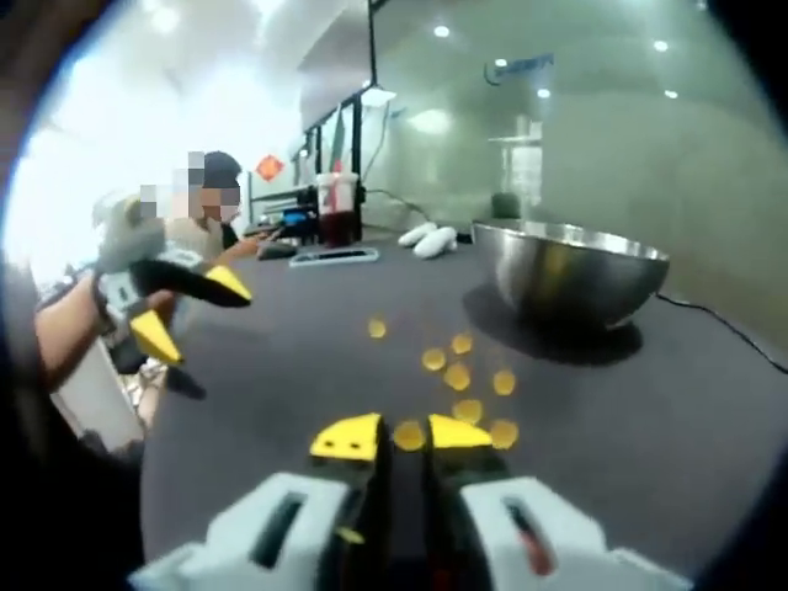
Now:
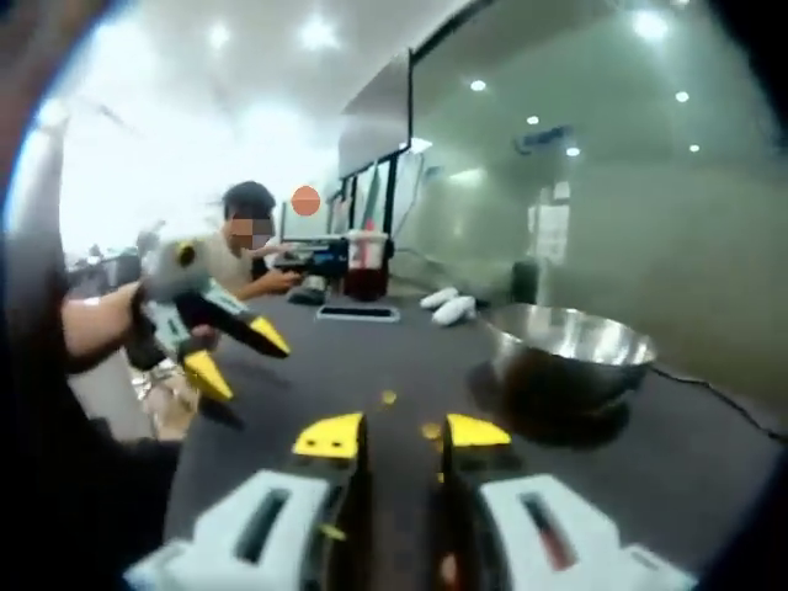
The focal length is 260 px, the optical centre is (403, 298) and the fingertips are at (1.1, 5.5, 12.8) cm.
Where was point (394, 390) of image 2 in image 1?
[382, 321]
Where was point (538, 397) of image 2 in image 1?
[548, 306]
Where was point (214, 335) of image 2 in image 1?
[174, 299]
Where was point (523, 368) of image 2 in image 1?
[532, 268]
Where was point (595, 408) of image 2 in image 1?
[610, 317]
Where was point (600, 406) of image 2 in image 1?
[615, 316]
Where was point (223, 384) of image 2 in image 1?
[170, 345]
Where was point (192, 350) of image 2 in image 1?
[140, 312]
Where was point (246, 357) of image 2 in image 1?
[215, 321]
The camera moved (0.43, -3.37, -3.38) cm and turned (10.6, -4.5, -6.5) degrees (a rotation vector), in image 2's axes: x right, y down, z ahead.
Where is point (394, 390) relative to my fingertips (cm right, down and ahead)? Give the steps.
In image 1: (382, 321)
Lens distortion: too large to triangulate
Depth ≈ 26.5 cm
Right of the camera ≈ -1.0 cm
Down from the camera ≈ 9.9 cm
From the fingertips = (right, down, depth) - fingertips = (-1.0, 9.9, 26.5) - (1.1, 5.5, 12.8) = (-2.1, 4.4, 13.7) cm
Is that point where the fingertips would close? no
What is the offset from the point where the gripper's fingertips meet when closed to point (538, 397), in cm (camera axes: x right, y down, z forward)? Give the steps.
In image 1: (548, 306)
Lens distortion: too large to triangulate
Depth ≈ 18.2 cm
Right of the camera ≈ 11.1 cm
Down from the camera ≈ 8.1 cm
From the fingertips = (right, down, depth) - fingertips = (11.1, 8.1, 18.2) - (1.1, 5.5, 12.8) = (10.0, 2.6, 5.4) cm
Is that point where the fingertips would close? no
